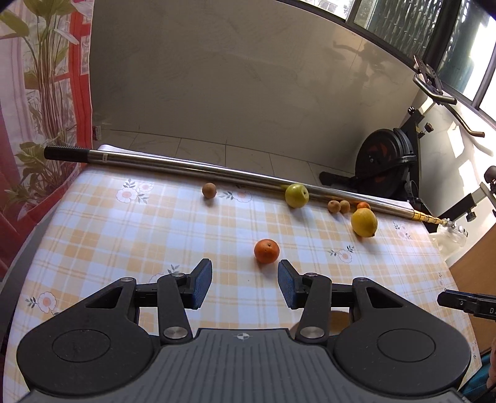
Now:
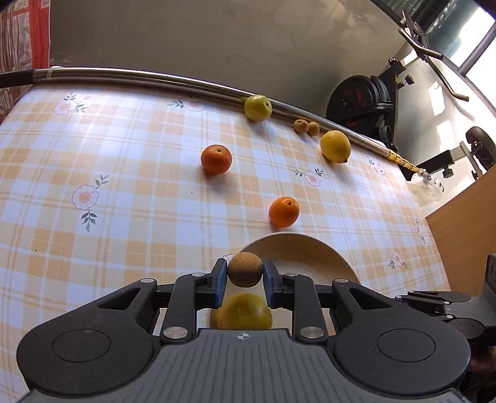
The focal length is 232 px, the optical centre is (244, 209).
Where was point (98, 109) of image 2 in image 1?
[158, 200]
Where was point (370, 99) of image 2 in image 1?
[394, 153]
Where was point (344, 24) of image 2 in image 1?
[363, 76]
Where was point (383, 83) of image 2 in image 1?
[405, 134]
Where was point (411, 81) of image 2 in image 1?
[431, 129]
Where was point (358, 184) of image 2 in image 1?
[384, 253]
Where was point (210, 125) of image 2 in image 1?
[257, 216]
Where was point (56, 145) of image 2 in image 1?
[125, 233]
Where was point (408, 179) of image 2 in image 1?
[434, 231]
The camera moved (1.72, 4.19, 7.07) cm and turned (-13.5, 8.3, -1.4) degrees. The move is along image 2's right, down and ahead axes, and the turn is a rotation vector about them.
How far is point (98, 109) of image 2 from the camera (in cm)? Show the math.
In image 1: (158, 200)
Lens distortion: too large to triangulate
Estimated depth ≈ 26.7 cm
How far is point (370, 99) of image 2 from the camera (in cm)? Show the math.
In image 1: (394, 153)
Lens distortion: too large to triangulate
Estimated depth ≈ 104.0 cm
